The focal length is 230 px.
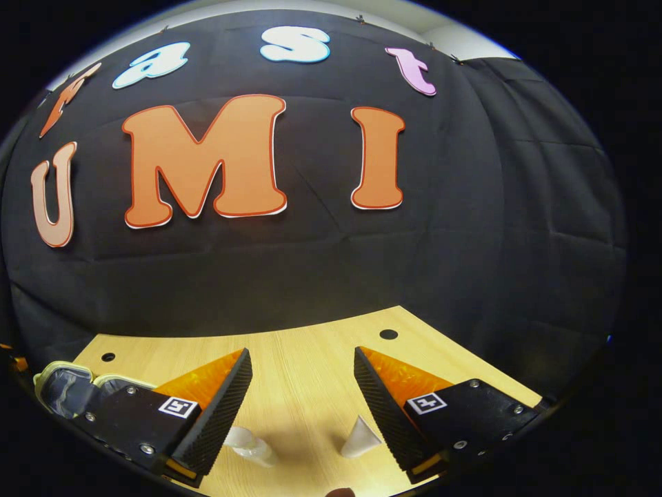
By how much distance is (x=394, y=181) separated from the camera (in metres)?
0.531

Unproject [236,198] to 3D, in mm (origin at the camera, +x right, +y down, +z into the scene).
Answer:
(-181, -113, 395)

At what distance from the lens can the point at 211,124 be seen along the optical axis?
0.321 m

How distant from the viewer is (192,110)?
0.294 meters

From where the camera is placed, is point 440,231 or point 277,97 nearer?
point 277,97

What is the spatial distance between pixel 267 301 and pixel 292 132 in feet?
1.474

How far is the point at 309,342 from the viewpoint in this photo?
0.532 metres

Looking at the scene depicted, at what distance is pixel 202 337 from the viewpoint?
1.629 feet

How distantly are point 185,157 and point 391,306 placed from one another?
737mm

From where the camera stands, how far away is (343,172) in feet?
1.539

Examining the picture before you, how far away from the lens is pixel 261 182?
40.4cm

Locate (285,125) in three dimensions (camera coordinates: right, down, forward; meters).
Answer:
(-0.081, -0.287, 0.384)

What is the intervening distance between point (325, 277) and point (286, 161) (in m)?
0.321

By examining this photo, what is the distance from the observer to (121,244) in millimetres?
319

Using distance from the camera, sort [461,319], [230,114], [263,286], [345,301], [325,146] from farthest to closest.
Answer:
[461,319] > [345,301] > [263,286] > [325,146] > [230,114]

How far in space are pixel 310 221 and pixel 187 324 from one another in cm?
44.0

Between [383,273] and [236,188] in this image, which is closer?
[236,188]

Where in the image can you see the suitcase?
(64, 386)
